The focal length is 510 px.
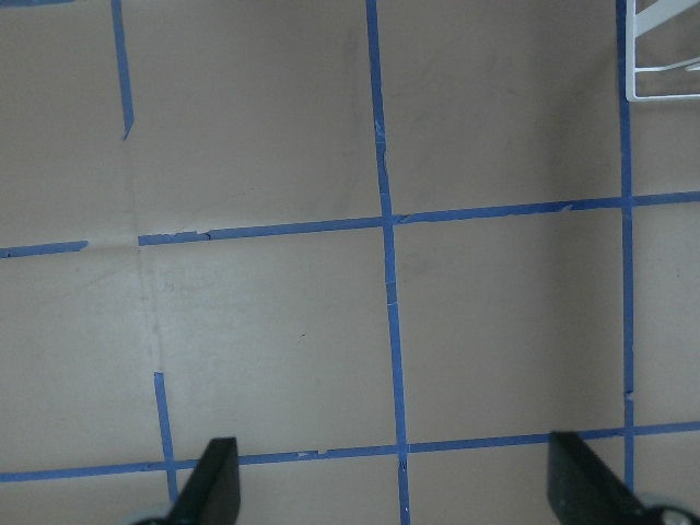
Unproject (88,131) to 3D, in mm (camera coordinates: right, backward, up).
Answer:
(-258, -495, 128)

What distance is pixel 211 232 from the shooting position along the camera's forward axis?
50.7 cm

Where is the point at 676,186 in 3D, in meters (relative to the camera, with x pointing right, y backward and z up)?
(0.319, -0.498, 0.075)

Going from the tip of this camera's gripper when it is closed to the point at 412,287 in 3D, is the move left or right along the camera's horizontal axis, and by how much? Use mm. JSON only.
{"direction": "right", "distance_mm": 49}

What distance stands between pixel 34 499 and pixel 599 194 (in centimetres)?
66.8

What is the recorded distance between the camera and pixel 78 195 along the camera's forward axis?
0.503 m

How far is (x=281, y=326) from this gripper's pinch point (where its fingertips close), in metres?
0.367

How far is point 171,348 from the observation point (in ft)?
1.708

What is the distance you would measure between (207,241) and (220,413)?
7.09 inches

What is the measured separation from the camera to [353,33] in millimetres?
483

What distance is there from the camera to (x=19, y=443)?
1.751 feet

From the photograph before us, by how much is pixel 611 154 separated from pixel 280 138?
32.3 cm

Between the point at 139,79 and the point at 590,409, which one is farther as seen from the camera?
the point at 590,409

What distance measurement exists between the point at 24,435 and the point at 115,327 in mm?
157

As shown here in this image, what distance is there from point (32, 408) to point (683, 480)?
2.261 ft

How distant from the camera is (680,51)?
0.482m

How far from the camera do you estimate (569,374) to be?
1.710 ft

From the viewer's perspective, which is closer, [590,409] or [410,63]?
[410,63]

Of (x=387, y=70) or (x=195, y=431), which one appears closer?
(x=387, y=70)

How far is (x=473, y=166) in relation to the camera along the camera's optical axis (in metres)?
0.498

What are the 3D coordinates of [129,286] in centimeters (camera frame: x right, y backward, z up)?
(-22.5, -51.3, -2.4)

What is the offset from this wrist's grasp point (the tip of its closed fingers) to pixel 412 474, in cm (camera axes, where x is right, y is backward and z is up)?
(5.2, -37.5, -16.5)

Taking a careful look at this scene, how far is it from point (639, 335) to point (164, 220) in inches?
19.37

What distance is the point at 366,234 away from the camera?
19.92 inches

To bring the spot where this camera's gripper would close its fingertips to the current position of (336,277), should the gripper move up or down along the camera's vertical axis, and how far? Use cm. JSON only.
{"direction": "up", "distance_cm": 4.3}
